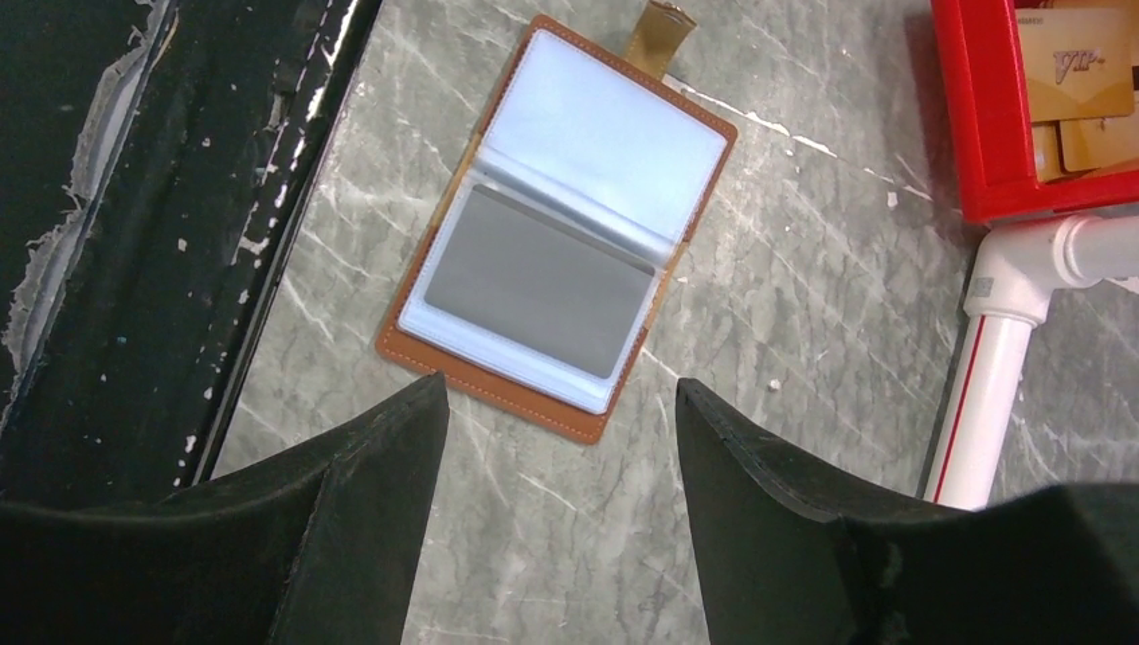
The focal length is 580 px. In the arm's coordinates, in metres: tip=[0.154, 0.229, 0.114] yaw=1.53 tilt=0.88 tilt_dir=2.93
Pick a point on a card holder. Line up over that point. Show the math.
Card holder: at (563, 222)
Spot straight below the gripper: (520, 362)
Gap right in the picture ~ 0.019 m
Gap up in the picture ~ 0.060 m
Picture right, in the arm's axes = (cos(yaw), sin(yaw)) = (cos(1.53), sin(1.53)) = (0.041, 0.999)
Picture up, in the arm's axes = (-sin(yaw), cos(yaw)) = (-0.999, 0.041)
Move = gap right * picture right + gap up * picture up = 0.019 * (0.041, 0.999) + 0.060 * (-0.999, 0.041) = (-0.059, 0.021) m
Target = tip + move = (0.154, 0.229) + (-0.059, 0.021) = (0.095, 0.250) m
Distance to move = sqrt((-0.059)**2 + 0.021**2) = 0.063 m
Lined up already (within 0.02 m)? 0.063 >= 0.02, so no
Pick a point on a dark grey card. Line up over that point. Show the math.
Dark grey card: at (532, 278)
Spot straight below the gripper: (520, 362)
Gap right in the picture ~ 0.005 m
Gap up in the picture ~ 0.035 m
Picture right, in the arm's axes = (cos(yaw), sin(yaw)) = (cos(1.53), sin(1.53)) = (0.041, 0.999)
Picture up, in the arm's axes = (-sin(yaw), cos(yaw)) = (-0.999, 0.041)
Move = gap right * picture right + gap up * picture up = 0.005 * (0.041, 0.999) + 0.035 * (-0.999, 0.041) = (-0.035, 0.006) m
Target = tip + move = (0.154, 0.229) + (-0.035, 0.006) = (0.119, 0.235) m
Distance to move = sqrt((-0.035)**2 + 0.006**2) = 0.036 m
Lined up already (within 0.02 m)? 0.036 >= 0.02, so no
